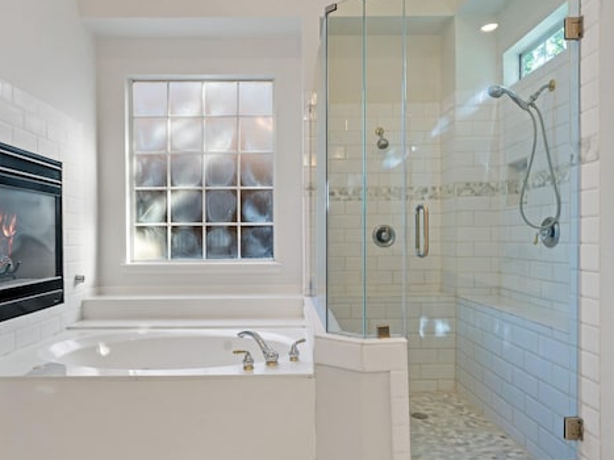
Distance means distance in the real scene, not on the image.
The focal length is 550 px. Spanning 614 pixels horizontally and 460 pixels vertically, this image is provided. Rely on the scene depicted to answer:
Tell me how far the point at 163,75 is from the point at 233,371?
256cm

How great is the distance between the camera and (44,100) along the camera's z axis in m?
3.09

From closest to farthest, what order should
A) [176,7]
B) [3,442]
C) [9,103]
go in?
[3,442] < [9,103] < [176,7]

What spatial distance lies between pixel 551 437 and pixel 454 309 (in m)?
0.64

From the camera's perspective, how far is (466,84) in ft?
8.51

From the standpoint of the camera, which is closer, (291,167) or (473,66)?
(473,66)

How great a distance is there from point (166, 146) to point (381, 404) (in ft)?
9.03

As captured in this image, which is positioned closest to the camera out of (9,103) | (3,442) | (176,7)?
(3,442)

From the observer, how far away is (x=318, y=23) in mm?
3669

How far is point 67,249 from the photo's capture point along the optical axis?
11.1 feet

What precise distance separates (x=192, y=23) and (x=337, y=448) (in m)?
2.87

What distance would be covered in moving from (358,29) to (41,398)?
204cm

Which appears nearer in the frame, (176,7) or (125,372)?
(125,372)

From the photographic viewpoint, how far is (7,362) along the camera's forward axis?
2485 millimetres

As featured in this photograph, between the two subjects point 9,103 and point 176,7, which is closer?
point 9,103

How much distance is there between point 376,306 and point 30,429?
5.03 feet

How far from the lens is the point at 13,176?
2719 millimetres

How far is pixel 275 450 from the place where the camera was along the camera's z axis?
2280 mm

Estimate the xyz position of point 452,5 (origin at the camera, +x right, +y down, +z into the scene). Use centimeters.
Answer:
(66, -101, 253)

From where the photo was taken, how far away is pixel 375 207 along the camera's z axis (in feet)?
7.93

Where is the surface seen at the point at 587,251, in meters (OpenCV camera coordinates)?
(1.08, 0.08, 2.16)

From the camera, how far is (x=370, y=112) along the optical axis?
2.38 m

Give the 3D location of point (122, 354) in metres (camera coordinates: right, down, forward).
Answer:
(-1.07, 0.72, 3.13)
